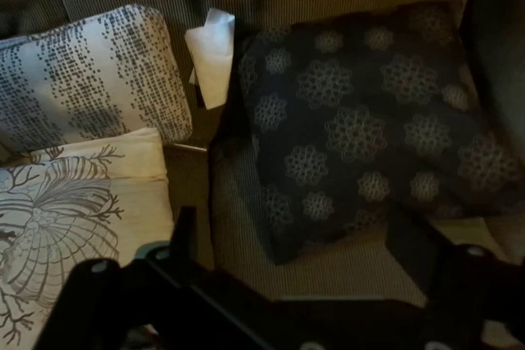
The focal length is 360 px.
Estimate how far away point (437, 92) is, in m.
0.638
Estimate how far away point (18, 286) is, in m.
0.564
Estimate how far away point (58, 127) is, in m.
0.659
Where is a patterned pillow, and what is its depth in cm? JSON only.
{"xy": [373, 136], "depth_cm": 61.5}
